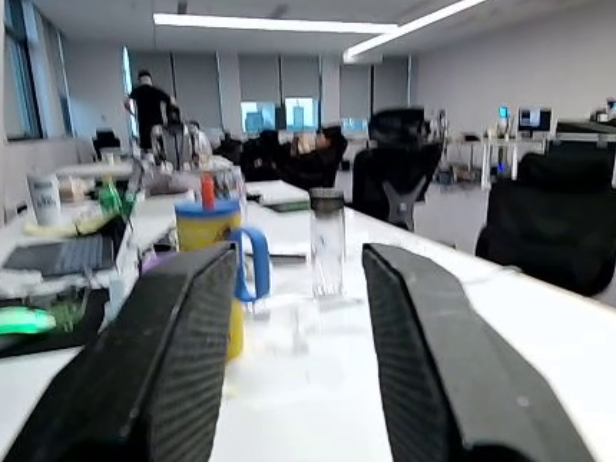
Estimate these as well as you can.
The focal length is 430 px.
pixel (x=43, y=332) vs pixel (x=224, y=222), which is further away
pixel (x=43, y=332)
In this picture, how far from the camera is pixel (x=335, y=268)? Roughly is fine.
0.78 m
What depth does the camera see pixel (x=196, y=238) at? Roughly is fine.
0.53 m
Is distance camera to pixel (x=181, y=315) smaller than 0.05 m?
no
Not the pixel distance, the real one: how far is pixel (x=181, y=315) from pixel (x=196, y=238)? Roughly is fine.
0.48 m
Need depth of pixel (x=318, y=366) from the camera. Roughly is fine.
0.56 m
What's the distance to pixel (x=47, y=192) from the camera position? Roughly is fine.
1.38 m
